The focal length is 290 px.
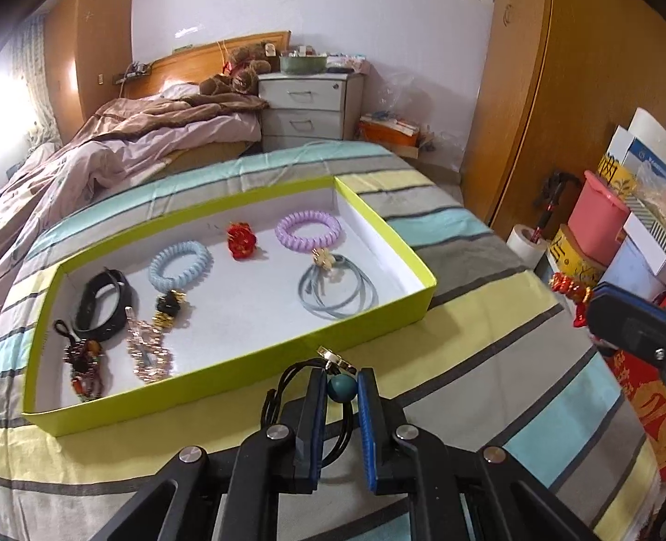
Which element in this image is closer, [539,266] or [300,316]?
[300,316]

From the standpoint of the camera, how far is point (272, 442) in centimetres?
6.8

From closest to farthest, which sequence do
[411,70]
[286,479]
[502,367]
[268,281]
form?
[286,479]
[502,367]
[268,281]
[411,70]

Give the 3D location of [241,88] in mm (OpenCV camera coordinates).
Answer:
(-408, -823, 1039)

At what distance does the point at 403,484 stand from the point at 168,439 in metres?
0.125

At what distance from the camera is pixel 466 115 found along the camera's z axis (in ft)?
4.219

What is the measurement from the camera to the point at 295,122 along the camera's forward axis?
1137 mm

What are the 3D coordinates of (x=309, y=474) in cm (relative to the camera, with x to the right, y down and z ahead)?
(-0.7, 5.2, 5.9)

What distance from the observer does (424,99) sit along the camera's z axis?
4.223 ft

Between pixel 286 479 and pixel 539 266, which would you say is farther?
pixel 539 266

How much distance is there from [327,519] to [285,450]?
66mm

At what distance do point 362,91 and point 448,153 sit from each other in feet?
1.961

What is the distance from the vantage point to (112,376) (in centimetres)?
13.3

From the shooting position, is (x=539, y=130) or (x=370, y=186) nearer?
(x=370, y=186)

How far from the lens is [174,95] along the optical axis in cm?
126.6

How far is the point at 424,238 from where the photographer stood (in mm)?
242

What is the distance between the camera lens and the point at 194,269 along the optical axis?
193mm

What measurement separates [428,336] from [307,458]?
0.125m

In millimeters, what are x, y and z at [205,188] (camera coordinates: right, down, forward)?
(-153, -102, 309)

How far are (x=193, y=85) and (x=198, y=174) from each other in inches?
61.70

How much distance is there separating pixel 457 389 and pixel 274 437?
117mm

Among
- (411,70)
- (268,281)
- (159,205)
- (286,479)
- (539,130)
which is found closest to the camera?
(286,479)

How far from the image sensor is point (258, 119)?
3.740ft
